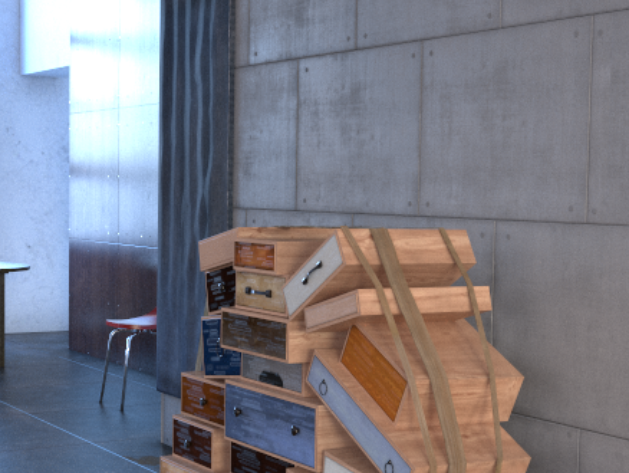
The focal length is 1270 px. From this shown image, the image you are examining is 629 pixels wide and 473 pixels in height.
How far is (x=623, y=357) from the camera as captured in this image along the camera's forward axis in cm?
404

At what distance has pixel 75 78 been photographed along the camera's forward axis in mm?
11444

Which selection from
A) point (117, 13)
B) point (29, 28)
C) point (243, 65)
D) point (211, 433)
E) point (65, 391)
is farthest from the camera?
point (29, 28)

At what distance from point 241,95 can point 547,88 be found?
7.70 ft

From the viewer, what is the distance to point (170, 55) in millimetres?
7081

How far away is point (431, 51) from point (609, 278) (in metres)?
1.34

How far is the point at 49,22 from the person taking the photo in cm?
1211

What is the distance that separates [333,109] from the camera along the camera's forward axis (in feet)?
18.5

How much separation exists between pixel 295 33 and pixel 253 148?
0.66 metres

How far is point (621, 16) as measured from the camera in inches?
160

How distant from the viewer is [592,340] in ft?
13.7

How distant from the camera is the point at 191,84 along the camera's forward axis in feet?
22.4

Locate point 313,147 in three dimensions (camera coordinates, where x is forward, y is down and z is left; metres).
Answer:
(5.80, -0.40, 0.00)

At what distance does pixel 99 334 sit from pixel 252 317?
6.58 m

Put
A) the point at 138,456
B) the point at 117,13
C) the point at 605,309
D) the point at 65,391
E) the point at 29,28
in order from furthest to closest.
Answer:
1. the point at 29,28
2. the point at 117,13
3. the point at 65,391
4. the point at 138,456
5. the point at 605,309

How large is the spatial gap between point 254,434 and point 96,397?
14.5 feet

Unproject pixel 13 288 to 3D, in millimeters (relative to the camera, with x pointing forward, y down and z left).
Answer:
(12895, 514, 2898)

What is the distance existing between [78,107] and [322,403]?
7.53 metres

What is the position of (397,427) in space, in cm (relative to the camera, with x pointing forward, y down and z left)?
(398, 60, -26)

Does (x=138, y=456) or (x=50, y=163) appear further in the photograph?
(x=50, y=163)

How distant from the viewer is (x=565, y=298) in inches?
169

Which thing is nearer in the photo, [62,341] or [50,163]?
[62,341]

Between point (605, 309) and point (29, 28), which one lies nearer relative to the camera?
point (605, 309)
